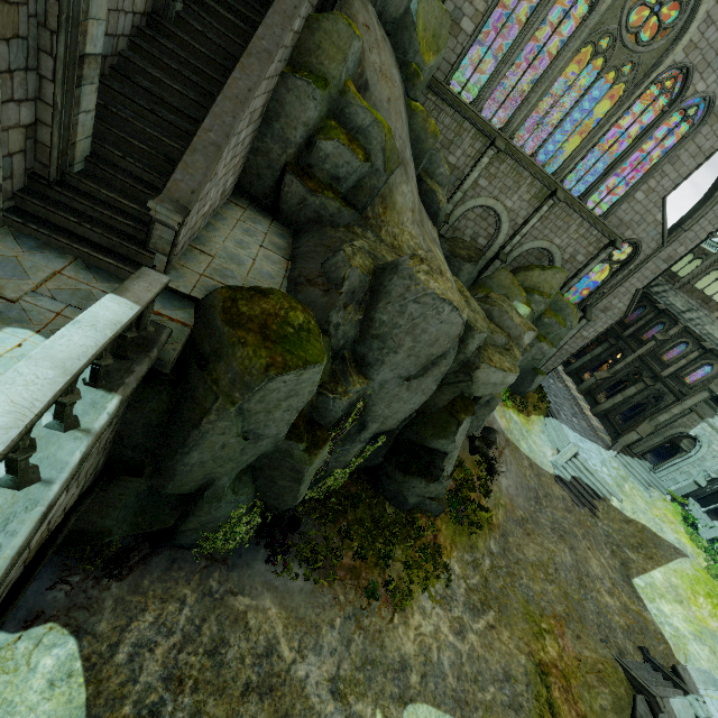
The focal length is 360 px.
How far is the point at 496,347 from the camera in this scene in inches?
493

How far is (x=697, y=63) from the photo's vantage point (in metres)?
17.5

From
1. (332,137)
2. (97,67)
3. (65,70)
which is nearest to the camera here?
(65,70)

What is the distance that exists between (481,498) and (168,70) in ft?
59.9

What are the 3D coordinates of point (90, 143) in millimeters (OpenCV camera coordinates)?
(-4710, -3786, 6293)

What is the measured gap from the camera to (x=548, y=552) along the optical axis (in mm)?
17312

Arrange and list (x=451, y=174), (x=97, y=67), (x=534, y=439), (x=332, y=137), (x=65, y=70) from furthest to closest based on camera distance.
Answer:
(x=534, y=439)
(x=451, y=174)
(x=332, y=137)
(x=97, y=67)
(x=65, y=70)

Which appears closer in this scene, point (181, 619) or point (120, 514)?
point (120, 514)

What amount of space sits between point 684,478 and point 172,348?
34966 millimetres

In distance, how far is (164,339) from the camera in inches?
224

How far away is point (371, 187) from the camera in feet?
40.2

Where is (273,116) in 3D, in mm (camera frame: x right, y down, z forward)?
(-2374, -6718, 9930)

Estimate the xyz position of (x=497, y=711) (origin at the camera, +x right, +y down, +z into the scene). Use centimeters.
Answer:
(427, 1086, 1105)

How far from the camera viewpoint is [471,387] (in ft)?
36.8

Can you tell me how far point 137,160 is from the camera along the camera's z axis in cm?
672

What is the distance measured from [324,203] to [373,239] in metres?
2.10

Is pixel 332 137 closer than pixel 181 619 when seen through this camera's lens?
No

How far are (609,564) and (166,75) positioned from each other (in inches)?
1054

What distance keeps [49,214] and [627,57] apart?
24.8 meters

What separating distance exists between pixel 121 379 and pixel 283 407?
2935 millimetres

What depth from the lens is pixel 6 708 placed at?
253 inches

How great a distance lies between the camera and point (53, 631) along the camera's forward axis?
288 inches

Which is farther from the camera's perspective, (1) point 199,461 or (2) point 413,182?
(2) point 413,182
